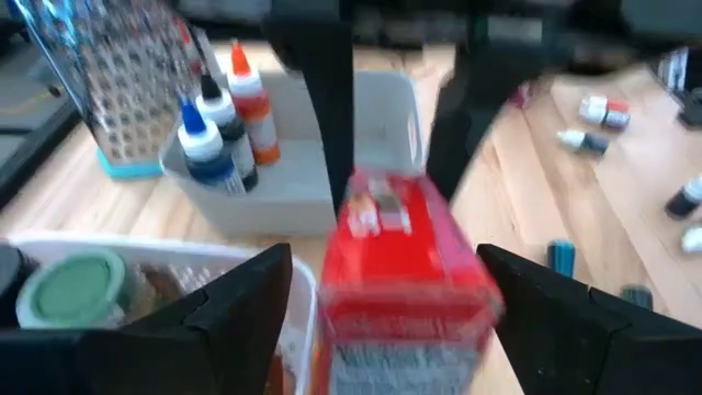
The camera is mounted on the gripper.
Operator: I'd like the distance from the camera to the surface at (650, 263).
(a) 0.539 metres
(b) 0.288 metres
Robot: (b) 0.288 metres
Operator: Please verify whether the lens is less than 0.16 metres from the surface at (226, 155).
(a) No
(b) Yes
Robot: (a) No
Operator: How far back from the lens is the surface at (593, 309)?
(a) 0.064 metres
(b) 0.037 metres
Robot: (a) 0.064 metres
Operator: depth of the surface at (564, 260)
(a) 0.096 metres
(b) 0.272 metres
(c) 0.161 metres
Robot: (b) 0.272 metres
